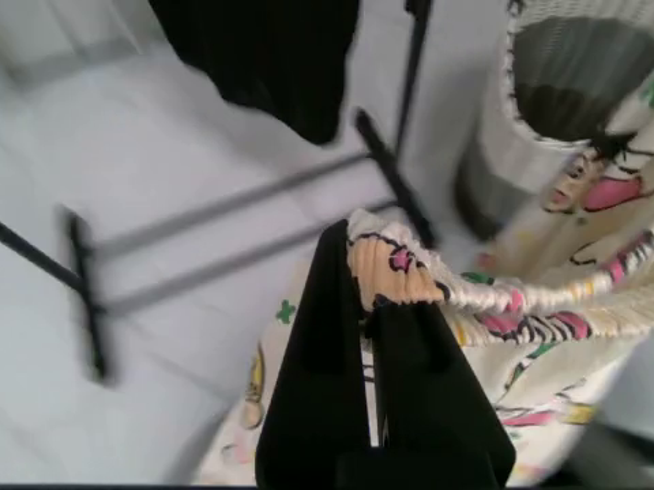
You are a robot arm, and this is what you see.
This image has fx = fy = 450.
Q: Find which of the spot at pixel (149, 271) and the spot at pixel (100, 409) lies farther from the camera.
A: The spot at pixel (149, 271) is more distant.
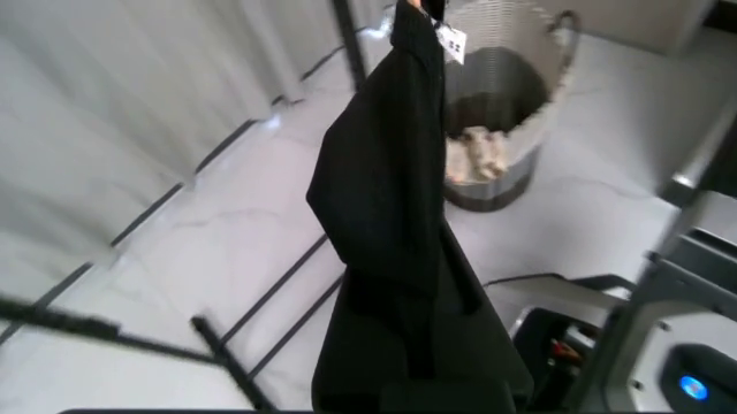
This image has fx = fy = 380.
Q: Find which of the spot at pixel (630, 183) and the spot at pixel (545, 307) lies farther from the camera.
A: The spot at pixel (630, 183) is more distant.
